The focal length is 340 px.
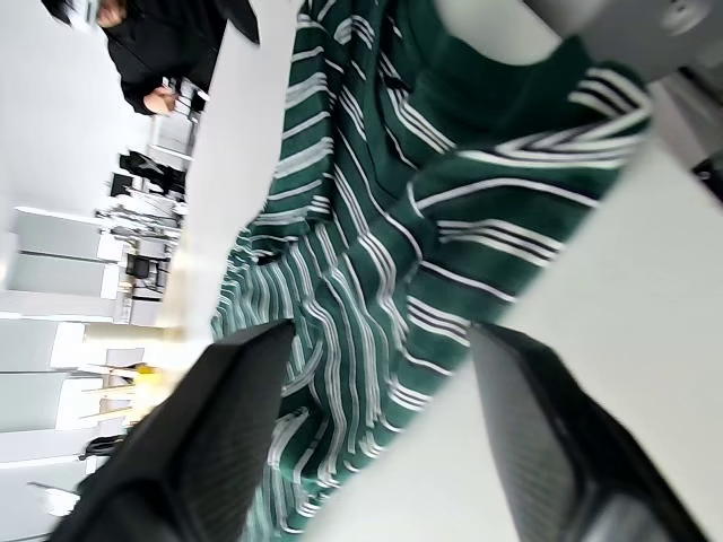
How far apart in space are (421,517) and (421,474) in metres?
0.019

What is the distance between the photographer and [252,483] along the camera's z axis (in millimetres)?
73

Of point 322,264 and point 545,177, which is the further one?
point 322,264

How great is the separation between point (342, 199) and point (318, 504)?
0.196m

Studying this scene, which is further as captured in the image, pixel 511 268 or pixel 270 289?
pixel 270 289

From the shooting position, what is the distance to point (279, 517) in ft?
0.781

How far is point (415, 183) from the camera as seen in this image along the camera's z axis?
0.142 m

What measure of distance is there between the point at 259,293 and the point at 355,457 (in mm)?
182

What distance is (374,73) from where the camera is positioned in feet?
0.618

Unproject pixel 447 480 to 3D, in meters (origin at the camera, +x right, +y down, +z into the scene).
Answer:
(0.034, 0.081, 0.148)

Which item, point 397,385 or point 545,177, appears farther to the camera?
point 397,385

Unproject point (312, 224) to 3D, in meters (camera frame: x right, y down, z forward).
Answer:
(-0.041, -0.050, 0.246)

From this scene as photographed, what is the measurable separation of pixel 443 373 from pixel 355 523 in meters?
0.113

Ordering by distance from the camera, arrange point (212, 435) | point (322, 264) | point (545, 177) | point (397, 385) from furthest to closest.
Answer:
point (322, 264) → point (397, 385) → point (545, 177) → point (212, 435)

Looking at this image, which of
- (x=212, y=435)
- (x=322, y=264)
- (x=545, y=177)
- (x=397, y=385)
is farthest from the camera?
(x=322, y=264)

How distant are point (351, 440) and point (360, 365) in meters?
0.044

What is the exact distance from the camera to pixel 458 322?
0.135 m

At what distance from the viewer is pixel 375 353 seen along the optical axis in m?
0.179

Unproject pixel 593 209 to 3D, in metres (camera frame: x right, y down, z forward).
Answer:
(0.072, -0.027, 0.111)

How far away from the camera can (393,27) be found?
18.2 centimetres

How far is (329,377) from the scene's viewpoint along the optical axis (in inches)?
8.32

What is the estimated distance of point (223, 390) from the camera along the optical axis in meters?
0.063

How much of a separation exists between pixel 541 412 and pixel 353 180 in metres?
0.177
